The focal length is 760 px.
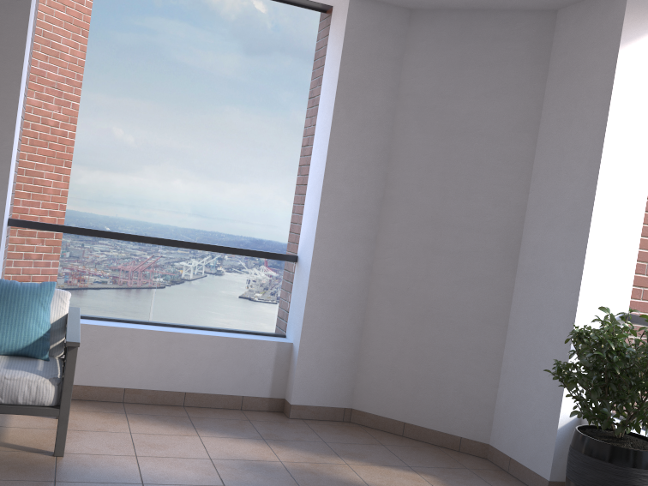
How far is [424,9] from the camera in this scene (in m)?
5.22

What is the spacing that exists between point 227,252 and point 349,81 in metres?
1.44

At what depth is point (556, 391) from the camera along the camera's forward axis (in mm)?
4327

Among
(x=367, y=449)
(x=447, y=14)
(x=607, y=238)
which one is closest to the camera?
(x=607, y=238)

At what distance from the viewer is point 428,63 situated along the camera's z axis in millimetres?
5195

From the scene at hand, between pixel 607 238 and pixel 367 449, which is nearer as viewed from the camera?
pixel 607 238

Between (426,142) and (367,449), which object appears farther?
(426,142)

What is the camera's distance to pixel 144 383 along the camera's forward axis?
5015mm

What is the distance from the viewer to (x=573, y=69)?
4.60m

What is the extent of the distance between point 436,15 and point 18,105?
109 inches

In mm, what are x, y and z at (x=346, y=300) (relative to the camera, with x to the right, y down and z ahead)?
(158, 399, 5268)

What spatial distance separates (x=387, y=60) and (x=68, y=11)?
3.68m

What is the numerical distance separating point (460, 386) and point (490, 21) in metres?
2.40

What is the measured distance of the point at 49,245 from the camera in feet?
16.3

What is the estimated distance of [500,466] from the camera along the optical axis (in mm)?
4752

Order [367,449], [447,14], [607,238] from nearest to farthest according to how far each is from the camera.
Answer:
[607,238]
[367,449]
[447,14]

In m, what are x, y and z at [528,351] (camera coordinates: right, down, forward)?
(1.25, 0.67, 4.64)

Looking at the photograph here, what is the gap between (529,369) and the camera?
4.60 metres

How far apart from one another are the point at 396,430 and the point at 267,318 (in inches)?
47.4

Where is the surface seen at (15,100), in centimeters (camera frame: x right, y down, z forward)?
(-183, -84, 452)

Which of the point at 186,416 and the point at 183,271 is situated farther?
the point at 183,271

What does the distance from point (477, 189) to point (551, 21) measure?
1144mm

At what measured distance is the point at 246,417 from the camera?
5.08 m
